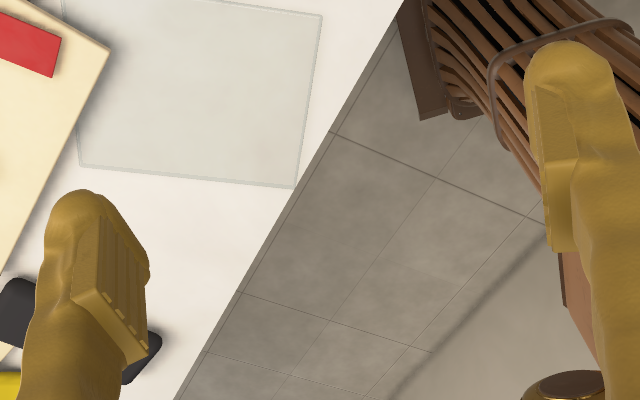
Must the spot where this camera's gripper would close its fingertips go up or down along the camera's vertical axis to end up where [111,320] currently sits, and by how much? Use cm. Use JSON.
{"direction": "down", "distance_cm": 3.2}

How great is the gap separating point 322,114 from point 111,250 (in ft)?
2.674

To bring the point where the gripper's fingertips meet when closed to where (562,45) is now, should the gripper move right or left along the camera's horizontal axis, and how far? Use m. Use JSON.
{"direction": "right", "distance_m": 0.050}

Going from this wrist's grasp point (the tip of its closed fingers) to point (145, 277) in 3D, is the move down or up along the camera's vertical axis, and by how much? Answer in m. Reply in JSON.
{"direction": "down", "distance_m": 0.028}

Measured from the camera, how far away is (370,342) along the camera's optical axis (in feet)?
7.871

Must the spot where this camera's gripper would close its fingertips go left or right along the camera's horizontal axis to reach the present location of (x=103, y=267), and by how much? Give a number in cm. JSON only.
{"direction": "left", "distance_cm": 4.4}

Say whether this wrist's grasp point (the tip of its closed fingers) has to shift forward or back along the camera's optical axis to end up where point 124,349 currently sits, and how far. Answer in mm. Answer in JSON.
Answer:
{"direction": "back", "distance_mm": 21}

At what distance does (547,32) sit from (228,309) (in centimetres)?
165.2

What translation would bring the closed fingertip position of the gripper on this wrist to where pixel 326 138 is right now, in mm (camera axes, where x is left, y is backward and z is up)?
(-22, -1657, 194)

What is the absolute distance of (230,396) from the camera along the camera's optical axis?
8.475 feet

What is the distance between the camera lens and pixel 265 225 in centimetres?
105.4

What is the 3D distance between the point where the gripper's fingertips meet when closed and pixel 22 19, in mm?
817

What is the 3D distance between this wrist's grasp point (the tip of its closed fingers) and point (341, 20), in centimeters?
74.3

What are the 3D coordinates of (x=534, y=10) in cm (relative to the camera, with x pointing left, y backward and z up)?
(-42.7, -108.6, 37.7)

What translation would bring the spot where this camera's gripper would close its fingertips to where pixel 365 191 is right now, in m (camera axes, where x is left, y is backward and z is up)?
(-0.161, -1.788, 0.022)

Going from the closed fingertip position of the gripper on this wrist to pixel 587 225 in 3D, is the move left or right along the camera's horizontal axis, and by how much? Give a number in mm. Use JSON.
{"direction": "right", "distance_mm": 42}

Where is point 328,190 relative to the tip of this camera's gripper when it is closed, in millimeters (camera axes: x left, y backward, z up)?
(-31, -1779, 25)

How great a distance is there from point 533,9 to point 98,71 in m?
0.828

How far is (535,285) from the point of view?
2022 mm

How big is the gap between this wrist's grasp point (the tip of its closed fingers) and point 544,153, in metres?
0.057
